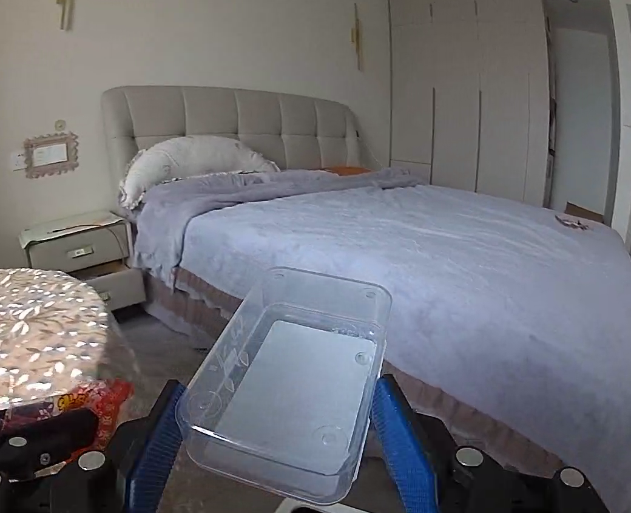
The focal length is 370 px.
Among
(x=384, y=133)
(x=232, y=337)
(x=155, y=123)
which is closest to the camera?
(x=232, y=337)

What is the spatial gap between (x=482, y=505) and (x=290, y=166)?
237.2 centimetres

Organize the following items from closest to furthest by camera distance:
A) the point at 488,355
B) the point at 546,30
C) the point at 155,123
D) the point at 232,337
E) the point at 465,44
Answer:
the point at 232,337 < the point at 488,355 < the point at 155,123 < the point at 546,30 < the point at 465,44

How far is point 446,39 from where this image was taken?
2784mm

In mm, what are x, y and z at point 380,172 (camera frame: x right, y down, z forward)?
(416, -537, 2330)

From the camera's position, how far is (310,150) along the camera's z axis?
2460 millimetres

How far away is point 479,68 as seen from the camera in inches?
105.20

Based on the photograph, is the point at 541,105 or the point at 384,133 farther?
the point at 384,133

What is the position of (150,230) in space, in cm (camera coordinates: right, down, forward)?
(-59.3, -10.5, 126.5)

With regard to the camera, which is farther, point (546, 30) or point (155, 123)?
point (546, 30)

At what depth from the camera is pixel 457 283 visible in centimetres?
64.5

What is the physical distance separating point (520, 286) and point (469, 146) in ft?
8.707

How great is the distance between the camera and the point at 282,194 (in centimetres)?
150.4

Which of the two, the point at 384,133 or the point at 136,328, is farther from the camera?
the point at 384,133

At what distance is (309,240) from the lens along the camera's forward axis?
2.895 ft

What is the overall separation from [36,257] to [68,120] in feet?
2.324

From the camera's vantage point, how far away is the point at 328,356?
0.470 feet

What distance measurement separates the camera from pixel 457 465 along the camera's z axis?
2.65 inches

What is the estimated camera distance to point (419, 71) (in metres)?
3.055

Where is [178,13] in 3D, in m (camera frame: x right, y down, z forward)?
(-0.710, -1.381, 1.654)

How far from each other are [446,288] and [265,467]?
589mm

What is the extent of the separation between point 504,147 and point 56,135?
3068 millimetres

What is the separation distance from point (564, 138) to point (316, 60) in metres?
2.484
